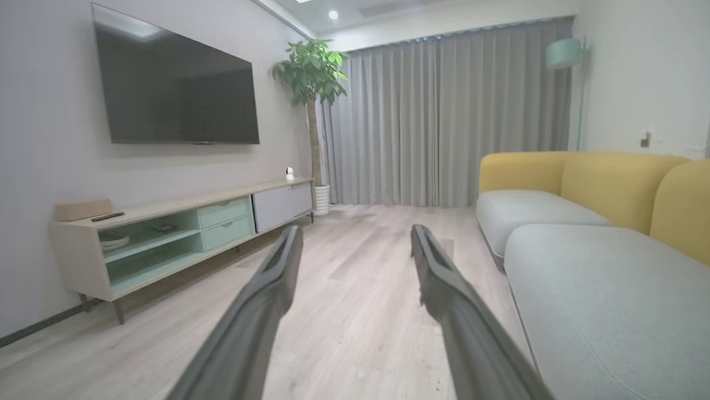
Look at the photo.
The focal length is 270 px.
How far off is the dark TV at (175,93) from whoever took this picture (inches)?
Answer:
Looks like 71.1 in.
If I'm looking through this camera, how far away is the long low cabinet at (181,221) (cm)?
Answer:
It's 174.0 cm away.
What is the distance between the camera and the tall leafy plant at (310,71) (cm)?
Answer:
The camera is 287.5 cm from the tall leafy plant at (310,71).
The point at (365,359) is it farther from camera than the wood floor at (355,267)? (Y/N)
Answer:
N
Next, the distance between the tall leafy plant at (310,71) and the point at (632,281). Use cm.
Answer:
Just about 293.0 cm.
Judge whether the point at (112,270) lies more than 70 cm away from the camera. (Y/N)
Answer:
Y
